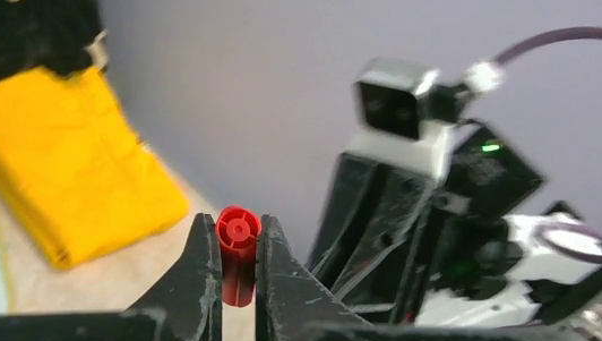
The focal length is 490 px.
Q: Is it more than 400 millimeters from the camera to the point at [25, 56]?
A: Yep.
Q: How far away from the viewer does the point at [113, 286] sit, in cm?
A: 56.6
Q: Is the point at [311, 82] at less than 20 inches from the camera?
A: Nope.
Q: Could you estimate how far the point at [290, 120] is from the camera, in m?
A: 0.842
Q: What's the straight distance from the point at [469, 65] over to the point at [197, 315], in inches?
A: 29.5
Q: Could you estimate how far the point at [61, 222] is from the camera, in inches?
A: 20.7
